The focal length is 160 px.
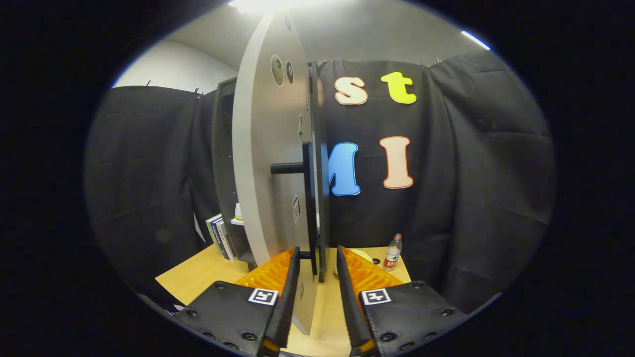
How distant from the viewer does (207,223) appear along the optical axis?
63.9cm

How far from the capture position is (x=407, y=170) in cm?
76.9

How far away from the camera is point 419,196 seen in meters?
0.763

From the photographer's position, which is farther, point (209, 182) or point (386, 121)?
point (209, 182)

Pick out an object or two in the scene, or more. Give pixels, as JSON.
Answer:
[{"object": "grey shoe cabinet door", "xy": [267, 163]}, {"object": "worktop", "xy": [198, 278]}, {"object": "water bottle", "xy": [392, 252]}]

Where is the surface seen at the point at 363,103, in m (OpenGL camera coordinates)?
(0.226, 0.510, -0.763)

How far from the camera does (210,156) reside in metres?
0.950

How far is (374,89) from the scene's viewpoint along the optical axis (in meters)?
0.727

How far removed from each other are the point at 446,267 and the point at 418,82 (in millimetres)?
1298

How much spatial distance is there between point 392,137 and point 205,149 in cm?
124.1

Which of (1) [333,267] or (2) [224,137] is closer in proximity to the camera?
(2) [224,137]

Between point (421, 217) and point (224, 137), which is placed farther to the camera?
point (421, 217)

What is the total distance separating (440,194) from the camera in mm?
708

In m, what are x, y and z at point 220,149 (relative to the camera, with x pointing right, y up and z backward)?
(-0.376, 0.149, -0.500)

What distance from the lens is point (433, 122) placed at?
651mm

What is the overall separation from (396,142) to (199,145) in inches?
53.15

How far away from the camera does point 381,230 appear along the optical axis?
876 millimetres

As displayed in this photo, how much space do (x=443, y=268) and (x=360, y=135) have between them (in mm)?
1102
